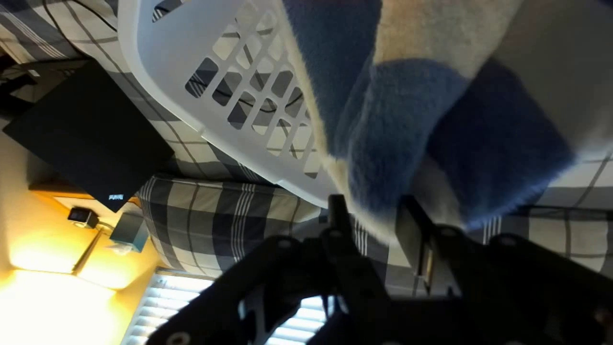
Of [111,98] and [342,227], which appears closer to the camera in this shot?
[342,227]

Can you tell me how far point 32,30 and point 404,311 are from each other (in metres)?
0.924

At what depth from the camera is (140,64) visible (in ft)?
1.293

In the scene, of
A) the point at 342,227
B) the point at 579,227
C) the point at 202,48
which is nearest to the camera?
the point at 342,227

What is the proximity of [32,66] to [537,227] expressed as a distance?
3.909 feet

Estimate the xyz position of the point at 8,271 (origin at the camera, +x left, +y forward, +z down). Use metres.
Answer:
(1.243, 1.456, 0.402)

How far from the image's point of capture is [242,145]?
47.9cm

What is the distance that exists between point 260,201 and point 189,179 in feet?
0.817

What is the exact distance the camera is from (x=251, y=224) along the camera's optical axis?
916mm

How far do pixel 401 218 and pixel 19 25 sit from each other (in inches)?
35.12

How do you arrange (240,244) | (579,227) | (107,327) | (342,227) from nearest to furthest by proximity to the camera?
1. (342,227)
2. (579,227)
3. (240,244)
4. (107,327)

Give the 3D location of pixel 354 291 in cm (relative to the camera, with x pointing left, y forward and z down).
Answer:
(-1.2, 8.9, 2.9)

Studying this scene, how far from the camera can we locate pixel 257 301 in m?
0.098

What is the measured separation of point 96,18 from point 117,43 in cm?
5.6

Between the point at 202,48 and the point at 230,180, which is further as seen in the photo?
the point at 230,180

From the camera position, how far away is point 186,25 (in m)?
0.440

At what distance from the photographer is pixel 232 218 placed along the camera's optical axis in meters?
0.934

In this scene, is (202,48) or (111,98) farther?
(111,98)

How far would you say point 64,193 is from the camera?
60.88 inches

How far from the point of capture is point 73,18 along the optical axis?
66.8 cm

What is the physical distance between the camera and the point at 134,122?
34.49 inches

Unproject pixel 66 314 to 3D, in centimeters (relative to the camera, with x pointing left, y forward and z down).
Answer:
(96.6, 140.3, 55.5)

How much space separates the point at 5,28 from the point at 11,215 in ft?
3.806
